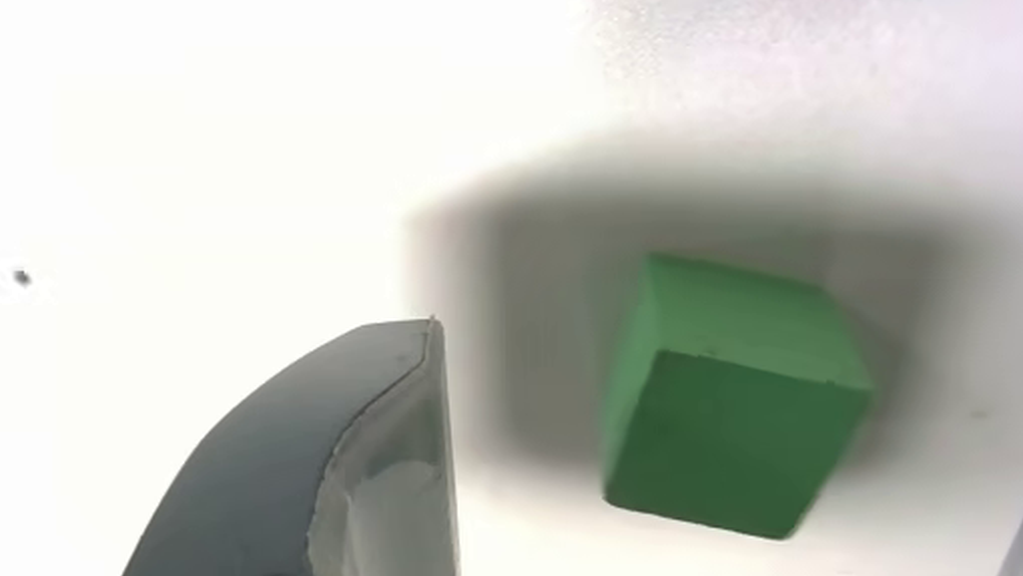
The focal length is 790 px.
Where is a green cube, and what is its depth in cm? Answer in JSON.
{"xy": [737, 390], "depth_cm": 14.3}
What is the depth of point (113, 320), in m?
0.207
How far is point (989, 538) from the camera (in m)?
0.201
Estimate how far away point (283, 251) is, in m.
0.186
